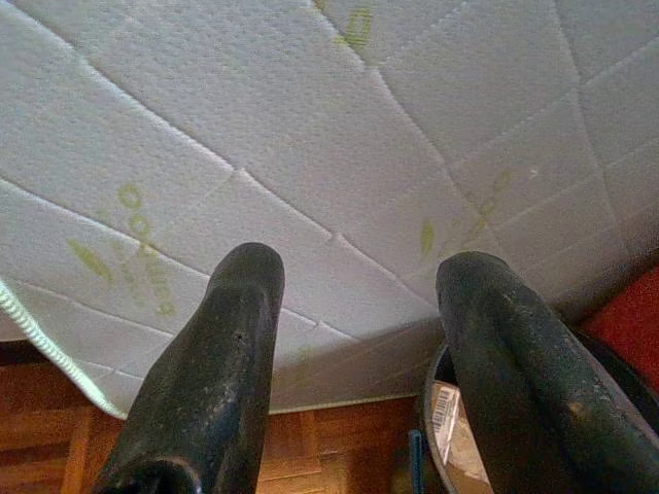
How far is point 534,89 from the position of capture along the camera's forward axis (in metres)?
0.251

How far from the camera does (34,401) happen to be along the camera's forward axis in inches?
25.82

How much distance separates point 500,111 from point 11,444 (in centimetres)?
78.7

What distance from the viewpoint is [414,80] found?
23.2cm

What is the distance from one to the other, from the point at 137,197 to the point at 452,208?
23.0 cm

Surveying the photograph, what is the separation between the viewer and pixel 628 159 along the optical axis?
0.323 m

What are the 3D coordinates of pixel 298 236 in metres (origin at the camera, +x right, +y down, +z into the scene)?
(-0.027, -0.009, 0.325)

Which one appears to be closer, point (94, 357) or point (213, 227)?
point (213, 227)

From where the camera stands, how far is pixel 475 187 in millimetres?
316

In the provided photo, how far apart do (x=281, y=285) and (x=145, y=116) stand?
0.560ft

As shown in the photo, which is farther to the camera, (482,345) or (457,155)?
(457,155)

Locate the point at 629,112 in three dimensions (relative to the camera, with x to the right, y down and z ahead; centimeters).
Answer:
(20.4, -9.3, 28.2)

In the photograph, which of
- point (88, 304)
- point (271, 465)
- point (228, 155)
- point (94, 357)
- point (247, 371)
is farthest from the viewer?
point (271, 465)

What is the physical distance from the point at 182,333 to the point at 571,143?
314mm

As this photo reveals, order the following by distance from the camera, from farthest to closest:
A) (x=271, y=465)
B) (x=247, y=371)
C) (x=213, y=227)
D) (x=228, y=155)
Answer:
1. (x=271, y=465)
2. (x=213, y=227)
3. (x=228, y=155)
4. (x=247, y=371)

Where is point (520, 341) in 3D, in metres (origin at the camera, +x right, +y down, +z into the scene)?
(0.030, 0.015, 0.066)

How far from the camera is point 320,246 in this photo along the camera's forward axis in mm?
340

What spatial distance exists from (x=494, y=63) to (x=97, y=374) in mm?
496

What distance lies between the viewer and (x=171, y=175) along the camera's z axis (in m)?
0.256

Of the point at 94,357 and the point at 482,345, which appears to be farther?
the point at 94,357

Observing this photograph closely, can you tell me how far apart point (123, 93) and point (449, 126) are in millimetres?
188

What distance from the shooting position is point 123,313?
0.372m

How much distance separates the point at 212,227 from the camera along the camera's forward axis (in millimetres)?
300
